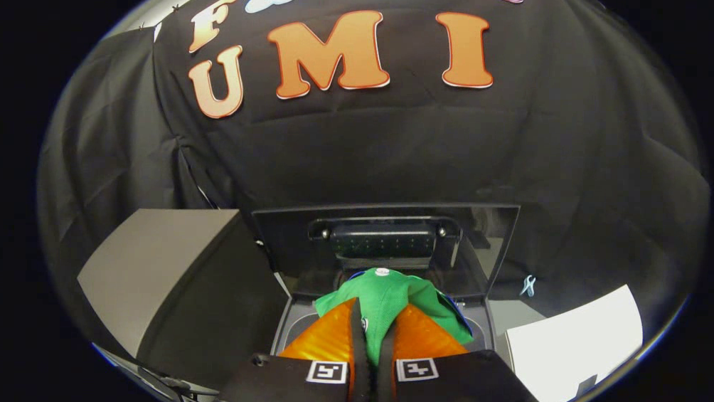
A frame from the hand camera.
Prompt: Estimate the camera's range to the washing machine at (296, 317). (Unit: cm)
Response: 39.3 cm

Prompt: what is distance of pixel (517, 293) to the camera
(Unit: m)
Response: 0.969 m

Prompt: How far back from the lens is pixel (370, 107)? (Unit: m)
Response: 0.648 m

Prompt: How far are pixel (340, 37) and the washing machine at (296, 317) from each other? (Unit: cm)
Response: 85.3 cm

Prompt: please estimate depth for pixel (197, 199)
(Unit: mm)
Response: 958 mm

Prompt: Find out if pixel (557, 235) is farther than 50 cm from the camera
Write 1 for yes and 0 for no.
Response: 1

